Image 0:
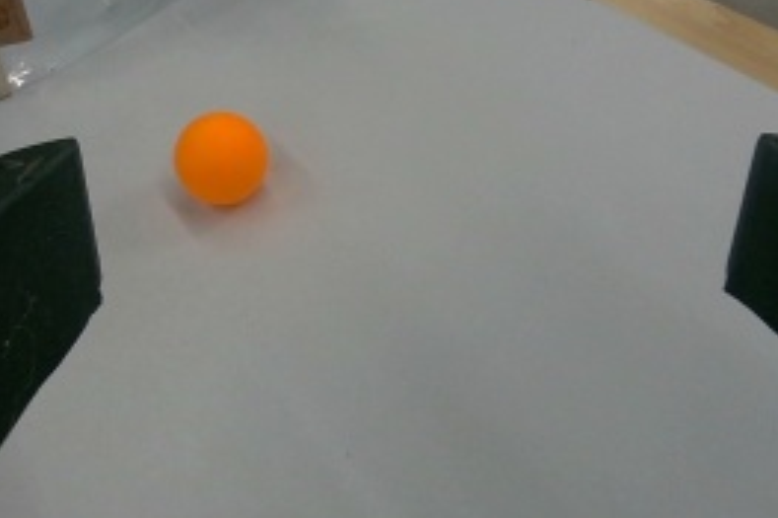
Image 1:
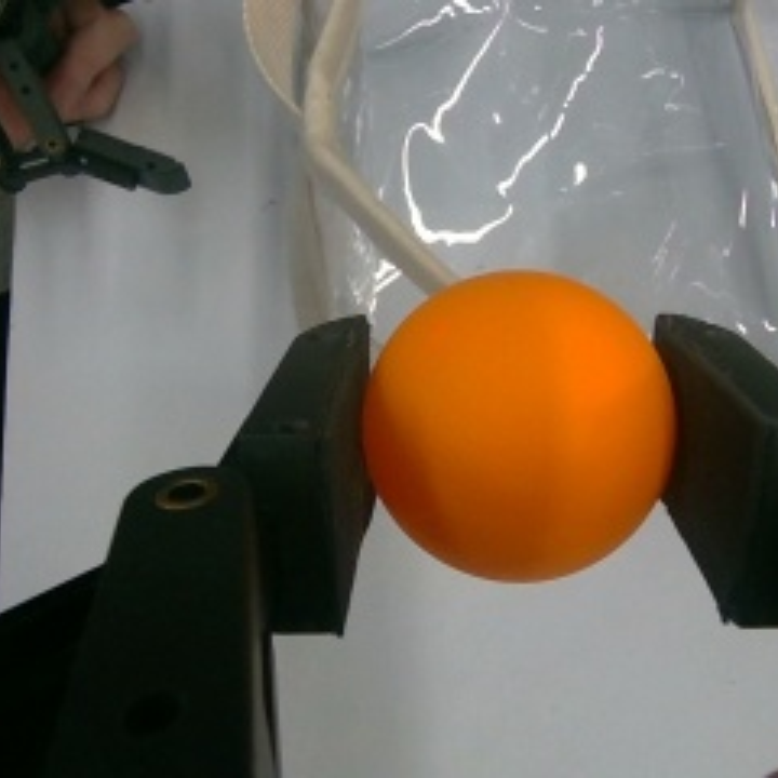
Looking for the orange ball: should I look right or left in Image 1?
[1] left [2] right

[2]

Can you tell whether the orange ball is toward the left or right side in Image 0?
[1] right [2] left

[2]

